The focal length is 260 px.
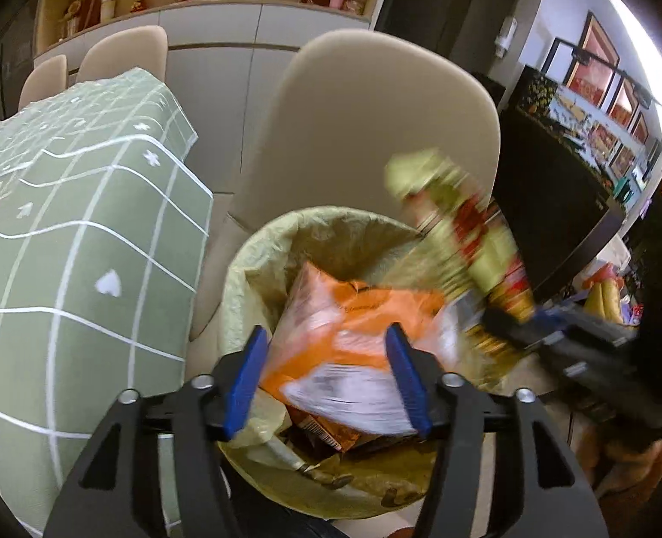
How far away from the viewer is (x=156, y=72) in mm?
477

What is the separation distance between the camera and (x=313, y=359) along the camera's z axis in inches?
6.12

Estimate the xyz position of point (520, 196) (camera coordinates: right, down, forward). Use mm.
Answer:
(1166, -441, 1267)

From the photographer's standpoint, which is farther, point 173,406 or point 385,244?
point 385,244

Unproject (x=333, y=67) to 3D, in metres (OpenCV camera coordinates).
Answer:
(0.006, -0.298, 0.307)

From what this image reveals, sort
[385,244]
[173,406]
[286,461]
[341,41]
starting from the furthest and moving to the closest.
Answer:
1. [341,41]
2. [385,244]
3. [286,461]
4. [173,406]

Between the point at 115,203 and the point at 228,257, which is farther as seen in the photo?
the point at 228,257

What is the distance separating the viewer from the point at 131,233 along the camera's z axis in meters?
0.111

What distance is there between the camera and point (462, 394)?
6.6 cm

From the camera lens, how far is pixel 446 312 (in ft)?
0.469

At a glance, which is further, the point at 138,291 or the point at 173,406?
the point at 138,291

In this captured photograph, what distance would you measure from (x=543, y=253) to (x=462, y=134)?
1292mm

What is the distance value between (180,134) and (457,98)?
412 millimetres

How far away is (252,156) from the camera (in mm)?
384

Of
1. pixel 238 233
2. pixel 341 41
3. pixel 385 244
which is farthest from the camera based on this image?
pixel 238 233

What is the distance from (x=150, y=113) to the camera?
0.560 feet

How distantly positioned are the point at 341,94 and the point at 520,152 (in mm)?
1529

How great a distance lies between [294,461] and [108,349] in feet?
0.333

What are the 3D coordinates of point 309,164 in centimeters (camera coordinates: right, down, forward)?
(-3.3, -16.2, 38.7)

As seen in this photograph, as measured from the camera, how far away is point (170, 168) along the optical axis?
156 millimetres

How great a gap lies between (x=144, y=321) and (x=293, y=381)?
0.316 ft

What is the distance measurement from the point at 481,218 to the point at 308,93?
0.326m

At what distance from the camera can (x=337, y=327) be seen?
163mm
